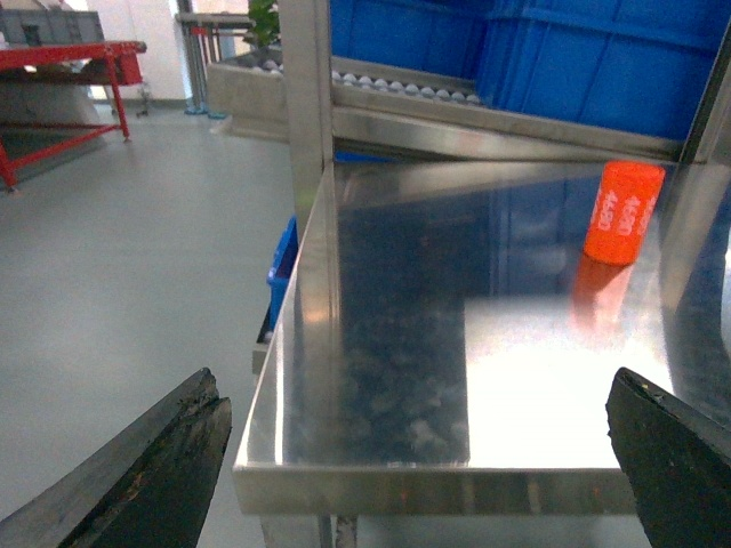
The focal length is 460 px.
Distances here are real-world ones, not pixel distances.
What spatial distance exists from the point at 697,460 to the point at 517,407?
20.3cm

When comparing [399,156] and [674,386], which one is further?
[399,156]

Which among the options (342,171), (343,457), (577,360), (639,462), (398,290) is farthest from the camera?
(342,171)

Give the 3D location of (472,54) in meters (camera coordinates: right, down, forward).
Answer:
(0.249, -0.584, 1.165)

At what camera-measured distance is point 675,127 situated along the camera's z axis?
30.32 inches

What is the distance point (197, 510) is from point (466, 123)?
2.422ft

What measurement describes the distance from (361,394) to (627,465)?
19.5cm

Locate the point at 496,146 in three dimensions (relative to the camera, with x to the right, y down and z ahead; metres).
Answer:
(0.190, -0.214, 0.718)

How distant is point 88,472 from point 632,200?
0.430 metres

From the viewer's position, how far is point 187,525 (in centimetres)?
8.6

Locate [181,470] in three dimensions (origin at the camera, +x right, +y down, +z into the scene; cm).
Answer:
(-3.4, 3.3, 8.1)

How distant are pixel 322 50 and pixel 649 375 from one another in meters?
0.564

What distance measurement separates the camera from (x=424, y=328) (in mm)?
338

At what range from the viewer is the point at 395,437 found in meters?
0.248

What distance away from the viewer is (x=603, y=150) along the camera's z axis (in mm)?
740

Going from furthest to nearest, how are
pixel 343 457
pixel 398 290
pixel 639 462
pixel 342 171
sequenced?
pixel 342 171 > pixel 398 290 > pixel 343 457 > pixel 639 462

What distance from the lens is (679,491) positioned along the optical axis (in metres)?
0.079

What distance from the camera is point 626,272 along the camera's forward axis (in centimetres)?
41.5

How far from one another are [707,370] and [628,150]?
585 mm

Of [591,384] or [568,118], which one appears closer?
[591,384]

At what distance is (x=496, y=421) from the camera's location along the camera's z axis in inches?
10.20

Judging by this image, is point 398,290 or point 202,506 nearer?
point 202,506

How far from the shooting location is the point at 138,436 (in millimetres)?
75
